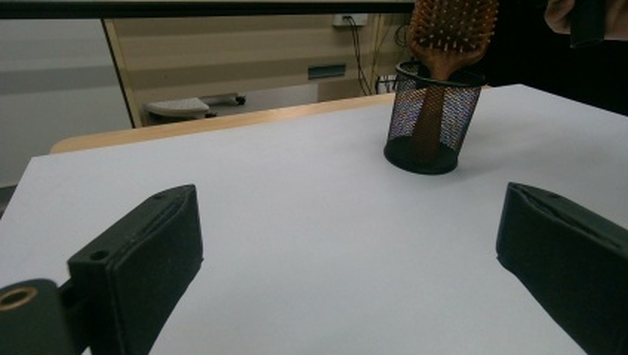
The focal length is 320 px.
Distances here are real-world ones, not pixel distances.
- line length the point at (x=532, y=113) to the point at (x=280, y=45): 117.0 cm
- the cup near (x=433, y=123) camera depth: 31.3 cm
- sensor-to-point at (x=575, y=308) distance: 6.9 cm
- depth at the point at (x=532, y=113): 50.4 cm
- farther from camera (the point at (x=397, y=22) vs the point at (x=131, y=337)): The point at (x=397, y=22)
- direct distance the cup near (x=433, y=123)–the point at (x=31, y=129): 139.9 cm
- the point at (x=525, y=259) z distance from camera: 8.1 cm
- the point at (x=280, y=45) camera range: 144.1 cm
